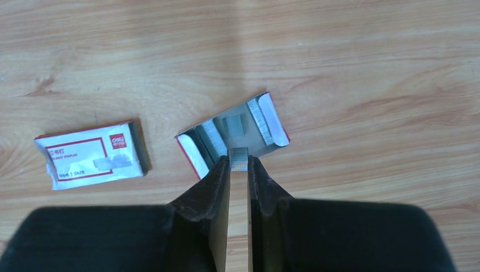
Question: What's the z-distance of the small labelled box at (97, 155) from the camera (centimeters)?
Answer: 16.5

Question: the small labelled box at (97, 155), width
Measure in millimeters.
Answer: 39

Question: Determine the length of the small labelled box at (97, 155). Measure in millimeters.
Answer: 66

